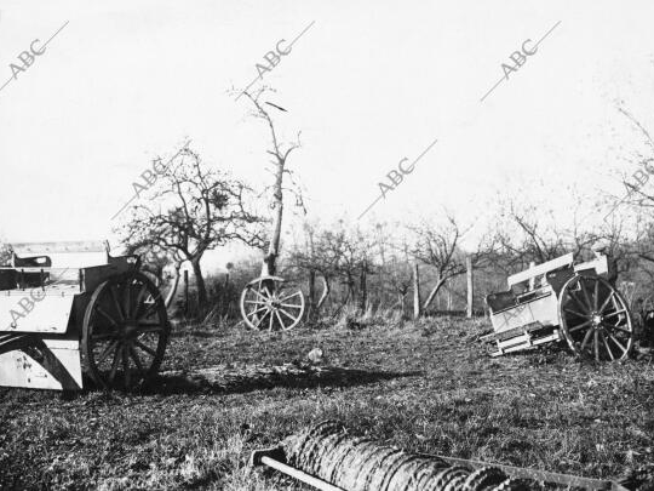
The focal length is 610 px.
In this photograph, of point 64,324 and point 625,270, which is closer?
point 64,324

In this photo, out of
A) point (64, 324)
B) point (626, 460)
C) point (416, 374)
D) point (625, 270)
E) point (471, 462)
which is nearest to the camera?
point (471, 462)

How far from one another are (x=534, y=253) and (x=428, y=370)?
32.4 ft

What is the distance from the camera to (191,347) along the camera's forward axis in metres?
11.6

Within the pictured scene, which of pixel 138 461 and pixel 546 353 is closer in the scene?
pixel 138 461

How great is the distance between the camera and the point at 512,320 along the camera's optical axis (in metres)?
9.81

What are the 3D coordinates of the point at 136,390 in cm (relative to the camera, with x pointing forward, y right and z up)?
(732, -227, -173)

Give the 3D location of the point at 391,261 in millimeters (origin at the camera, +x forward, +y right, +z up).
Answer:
(22008, 2342, -572)

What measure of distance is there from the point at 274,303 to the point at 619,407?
10471mm

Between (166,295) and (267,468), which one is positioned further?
(166,295)

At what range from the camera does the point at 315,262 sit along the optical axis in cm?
1882

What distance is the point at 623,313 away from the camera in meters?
9.64

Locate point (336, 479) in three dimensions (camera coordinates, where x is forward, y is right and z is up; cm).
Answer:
(349, 5, -134)

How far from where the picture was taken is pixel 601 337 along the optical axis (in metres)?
9.54

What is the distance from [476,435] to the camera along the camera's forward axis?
4.81 meters

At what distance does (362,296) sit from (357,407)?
1248cm

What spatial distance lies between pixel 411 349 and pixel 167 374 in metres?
4.66

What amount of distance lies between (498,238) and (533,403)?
12923 millimetres

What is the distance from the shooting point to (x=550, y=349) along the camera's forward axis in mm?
9804

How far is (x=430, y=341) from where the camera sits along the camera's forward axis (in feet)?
39.5

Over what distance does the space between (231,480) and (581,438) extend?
2.63 meters

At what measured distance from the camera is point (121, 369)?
862cm

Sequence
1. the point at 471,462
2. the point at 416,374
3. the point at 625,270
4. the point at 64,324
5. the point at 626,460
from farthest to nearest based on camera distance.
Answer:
the point at 625,270 > the point at 416,374 > the point at 64,324 > the point at 626,460 > the point at 471,462
